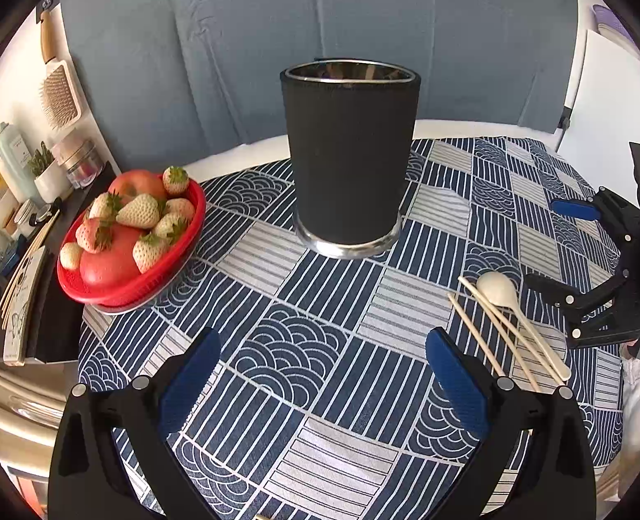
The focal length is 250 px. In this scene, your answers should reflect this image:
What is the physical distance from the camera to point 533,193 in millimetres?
300

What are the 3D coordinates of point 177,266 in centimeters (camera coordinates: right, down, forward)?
(-11.7, 0.6, 18.5)

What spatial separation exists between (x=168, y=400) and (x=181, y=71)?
1.299ft

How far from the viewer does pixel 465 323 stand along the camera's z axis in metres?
0.193

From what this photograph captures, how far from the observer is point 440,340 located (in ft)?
0.312

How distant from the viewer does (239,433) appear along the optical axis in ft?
0.494

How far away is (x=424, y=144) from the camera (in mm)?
367

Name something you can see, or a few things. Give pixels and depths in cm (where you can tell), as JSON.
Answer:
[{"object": "blue patterned tablecloth", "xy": [306, 353], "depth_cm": 19.0}, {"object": "grey cloth backdrop", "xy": [364, 35]}, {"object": "dark shelf", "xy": [53, 318]}, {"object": "tall black utensil holder", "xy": [349, 163], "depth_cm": 16.9}, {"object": "cream spoon", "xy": [500, 293], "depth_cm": 19.3}]

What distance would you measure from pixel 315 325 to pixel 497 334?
6.59 inches

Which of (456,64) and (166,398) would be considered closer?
(166,398)

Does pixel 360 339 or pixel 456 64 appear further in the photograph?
pixel 456 64

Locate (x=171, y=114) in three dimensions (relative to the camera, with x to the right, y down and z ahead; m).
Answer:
(-0.230, -0.224, 0.296)

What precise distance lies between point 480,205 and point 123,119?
54.5cm

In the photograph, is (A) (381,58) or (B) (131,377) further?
(A) (381,58)

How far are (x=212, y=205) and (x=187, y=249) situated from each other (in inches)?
5.15

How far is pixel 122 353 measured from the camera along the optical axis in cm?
18.5

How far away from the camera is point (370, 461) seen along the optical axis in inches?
5.33

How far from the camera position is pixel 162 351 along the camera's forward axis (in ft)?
0.621
